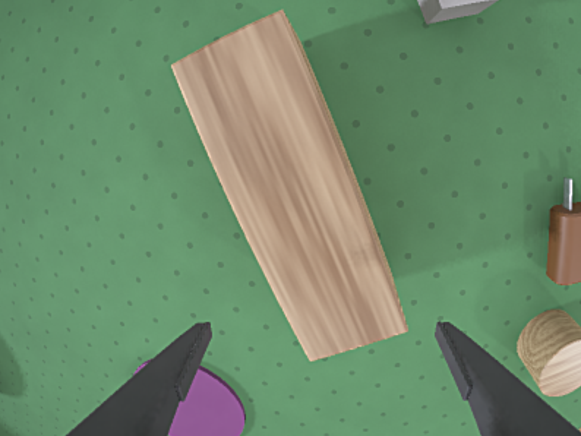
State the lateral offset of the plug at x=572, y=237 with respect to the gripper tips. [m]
Right 0.128 m

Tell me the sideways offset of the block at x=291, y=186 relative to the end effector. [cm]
Left 1.0 cm

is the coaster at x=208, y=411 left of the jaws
Yes

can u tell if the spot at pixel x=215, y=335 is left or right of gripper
Left

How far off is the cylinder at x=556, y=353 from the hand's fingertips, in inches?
~5.5 in

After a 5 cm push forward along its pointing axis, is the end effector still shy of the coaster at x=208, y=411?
Yes

